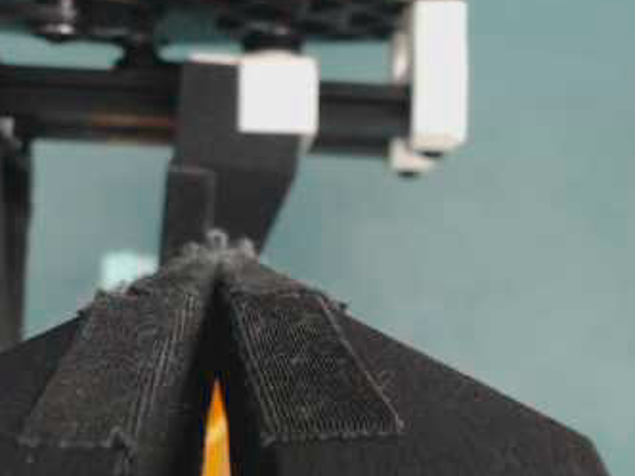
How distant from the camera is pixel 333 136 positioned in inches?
8.71

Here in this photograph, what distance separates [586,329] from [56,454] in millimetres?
422

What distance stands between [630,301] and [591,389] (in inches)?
1.96

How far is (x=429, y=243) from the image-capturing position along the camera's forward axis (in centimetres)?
49.6

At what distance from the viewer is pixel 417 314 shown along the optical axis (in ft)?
1.539

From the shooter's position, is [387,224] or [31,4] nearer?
[31,4]

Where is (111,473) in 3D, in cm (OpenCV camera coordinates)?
(-1.1, 1.3, 6.5)

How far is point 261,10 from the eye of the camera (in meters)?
0.220

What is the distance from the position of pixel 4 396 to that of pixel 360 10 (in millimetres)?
158

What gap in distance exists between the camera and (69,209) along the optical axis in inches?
19.51

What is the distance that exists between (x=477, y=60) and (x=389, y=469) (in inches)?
20.67

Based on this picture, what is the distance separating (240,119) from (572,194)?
13.21 inches

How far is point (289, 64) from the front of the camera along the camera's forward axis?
213 millimetres

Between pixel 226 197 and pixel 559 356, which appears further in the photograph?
pixel 559 356

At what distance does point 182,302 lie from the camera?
101 mm

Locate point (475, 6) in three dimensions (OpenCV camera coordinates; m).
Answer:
(0.077, -0.113, 0.605)

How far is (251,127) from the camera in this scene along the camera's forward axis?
0.209 metres

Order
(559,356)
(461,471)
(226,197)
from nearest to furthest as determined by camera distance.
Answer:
(461,471), (226,197), (559,356)

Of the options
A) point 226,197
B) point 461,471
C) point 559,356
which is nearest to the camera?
point 461,471

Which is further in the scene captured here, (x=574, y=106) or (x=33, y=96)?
(x=574, y=106)

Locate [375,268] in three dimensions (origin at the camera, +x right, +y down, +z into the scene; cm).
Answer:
(2.3, 1.2, 48.5)

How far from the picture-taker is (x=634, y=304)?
48.2 centimetres

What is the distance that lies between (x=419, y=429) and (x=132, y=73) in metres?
0.166
